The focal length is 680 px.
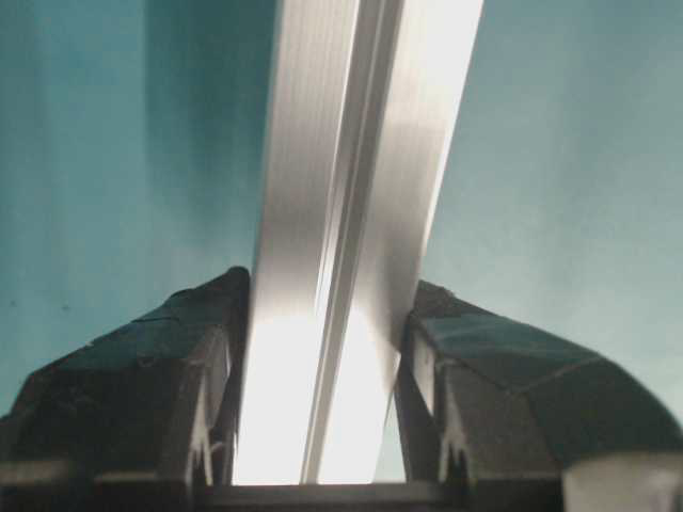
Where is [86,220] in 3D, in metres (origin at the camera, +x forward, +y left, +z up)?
(0.229, 0.082, 0.011)

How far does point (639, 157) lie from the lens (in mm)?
218

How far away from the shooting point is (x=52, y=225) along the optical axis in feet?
0.753

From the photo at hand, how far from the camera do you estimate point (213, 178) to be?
0.221 meters

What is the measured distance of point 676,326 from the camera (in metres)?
0.246

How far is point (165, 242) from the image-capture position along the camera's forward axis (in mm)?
232

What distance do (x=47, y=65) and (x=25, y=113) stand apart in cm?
1.8

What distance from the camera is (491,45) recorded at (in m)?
0.203

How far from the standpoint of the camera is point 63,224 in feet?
0.753

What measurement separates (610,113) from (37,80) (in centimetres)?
17.8

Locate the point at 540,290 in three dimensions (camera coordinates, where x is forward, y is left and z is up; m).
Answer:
(0.241, -0.075, -0.014)

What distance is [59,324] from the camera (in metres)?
0.248

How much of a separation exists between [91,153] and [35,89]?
2.5cm

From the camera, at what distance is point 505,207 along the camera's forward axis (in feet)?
0.746

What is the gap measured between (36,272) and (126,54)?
86 mm

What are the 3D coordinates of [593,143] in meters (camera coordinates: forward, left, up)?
(0.217, -0.085, 0.035)
